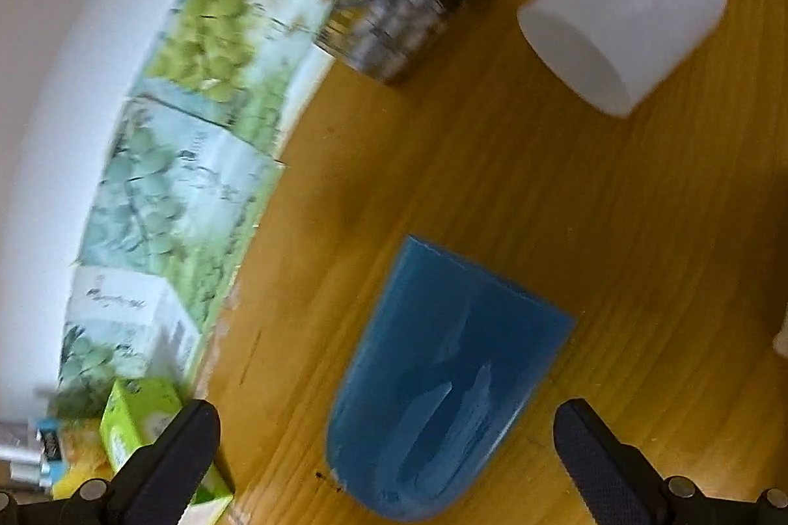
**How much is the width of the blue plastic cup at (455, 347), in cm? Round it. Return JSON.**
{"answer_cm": 6}

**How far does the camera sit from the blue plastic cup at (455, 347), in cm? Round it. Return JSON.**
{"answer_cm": 12}

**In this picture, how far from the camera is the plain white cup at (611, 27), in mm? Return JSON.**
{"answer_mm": 95}

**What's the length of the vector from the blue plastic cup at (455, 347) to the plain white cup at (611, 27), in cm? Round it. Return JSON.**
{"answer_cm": 12}

